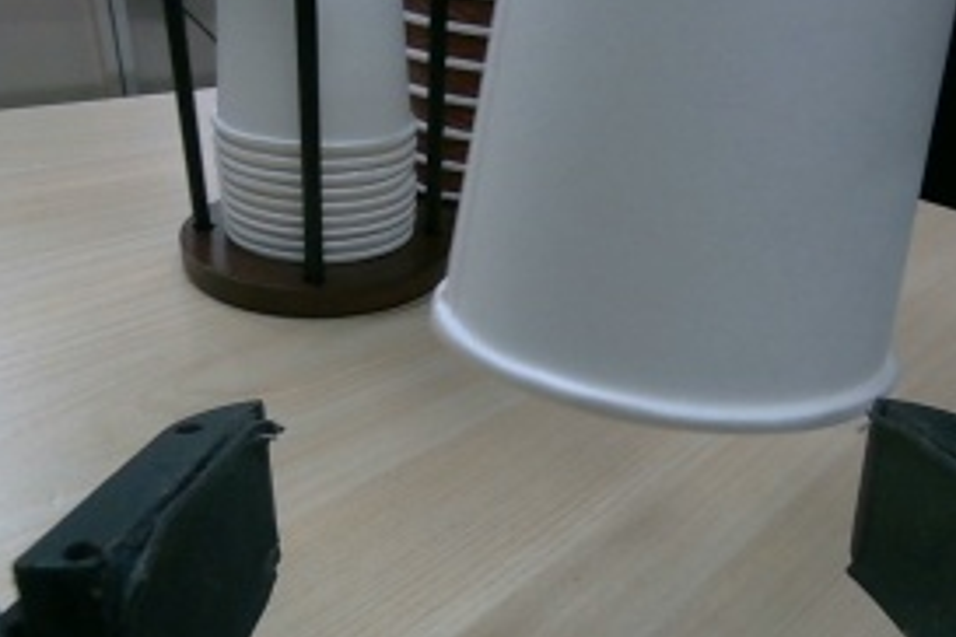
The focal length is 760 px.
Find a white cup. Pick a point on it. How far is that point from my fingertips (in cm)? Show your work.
Where the fingertips would meet: pixel (576, 428), depth ~ 11.2 cm
White cup: pixel (681, 246), depth ~ 9.0 cm
Forward = object depth - fingertip depth = 9.0 - 11.2 = -2.2 cm
Right of the fingertips ~ 1.0 cm
Down from the fingertips ~ -2.3 cm
Distance = sqrt(forward**2 + right**2 + down**2) = sqrt((-2.2)**2 + 1.0**2 + (-2.3)**2) = 3.3 cm
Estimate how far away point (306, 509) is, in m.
0.188
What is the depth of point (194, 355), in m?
0.242
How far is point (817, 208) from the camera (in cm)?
8.9
